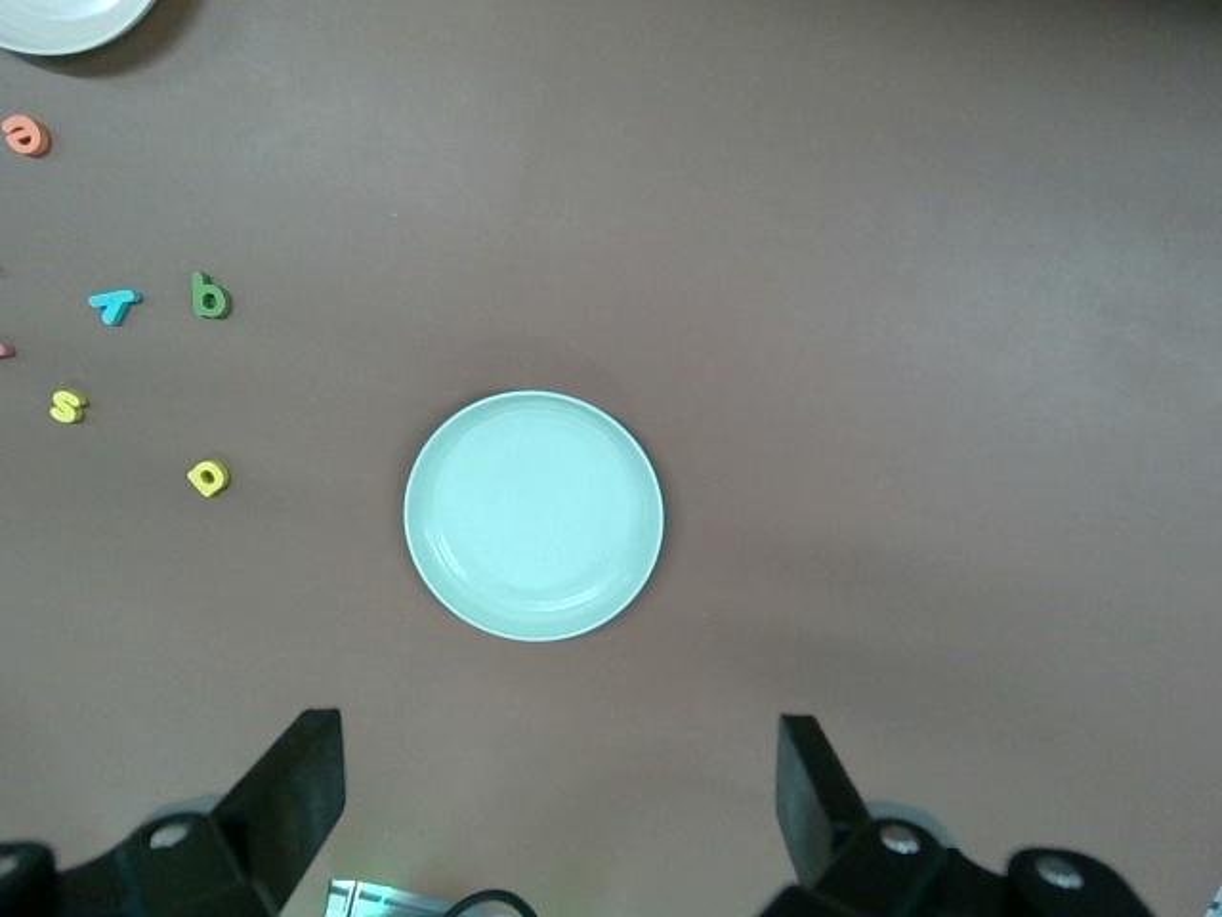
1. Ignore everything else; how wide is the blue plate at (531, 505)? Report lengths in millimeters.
199 mm
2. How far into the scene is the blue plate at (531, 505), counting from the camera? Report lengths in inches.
23.0 in
